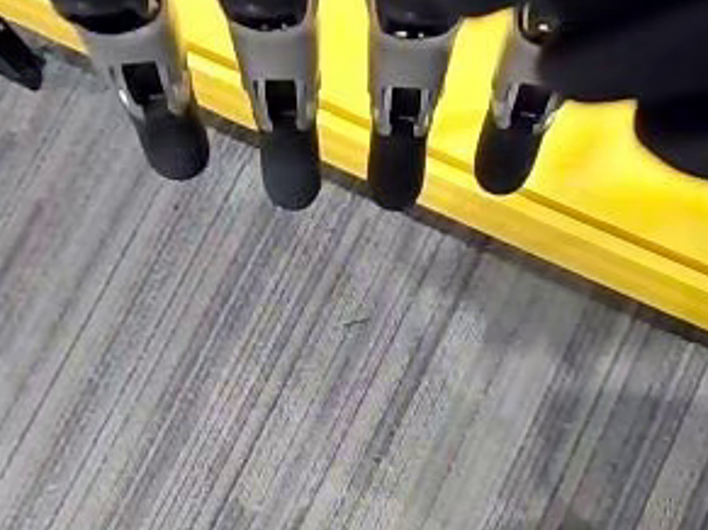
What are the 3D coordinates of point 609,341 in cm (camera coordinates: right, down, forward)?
(21.0, 6.4, 62.5)

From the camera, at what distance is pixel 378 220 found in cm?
67.1

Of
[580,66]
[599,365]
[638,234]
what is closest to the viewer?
[580,66]

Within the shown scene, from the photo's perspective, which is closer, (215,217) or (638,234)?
(638,234)

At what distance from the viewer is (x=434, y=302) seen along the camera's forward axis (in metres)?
0.649

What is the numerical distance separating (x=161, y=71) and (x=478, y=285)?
1.752 ft

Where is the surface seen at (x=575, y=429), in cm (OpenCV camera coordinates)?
(18.0, 13.4, 61.0)

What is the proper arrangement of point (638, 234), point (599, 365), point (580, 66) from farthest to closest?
1. point (599, 365)
2. point (638, 234)
3. point (580, 66)

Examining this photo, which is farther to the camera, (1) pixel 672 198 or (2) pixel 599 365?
(2) pixel 599 365

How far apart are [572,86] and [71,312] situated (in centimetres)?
66.5

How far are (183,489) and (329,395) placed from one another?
148 millimetres

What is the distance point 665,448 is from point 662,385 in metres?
0.051

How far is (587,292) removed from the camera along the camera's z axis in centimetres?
63.6

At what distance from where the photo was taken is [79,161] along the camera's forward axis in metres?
0.721

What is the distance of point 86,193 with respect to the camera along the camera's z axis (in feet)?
2.333

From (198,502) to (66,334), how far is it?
0.193 m

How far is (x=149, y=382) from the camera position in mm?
655

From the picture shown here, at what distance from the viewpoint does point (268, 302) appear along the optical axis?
664 mm

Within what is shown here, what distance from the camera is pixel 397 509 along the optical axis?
0.607 metres

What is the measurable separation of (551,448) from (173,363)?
1.077 ft

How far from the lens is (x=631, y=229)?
0.429 m

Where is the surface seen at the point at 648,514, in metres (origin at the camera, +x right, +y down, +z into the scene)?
(0.232, 0.198, 0.587)

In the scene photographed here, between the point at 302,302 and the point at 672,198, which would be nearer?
the point at 672,198
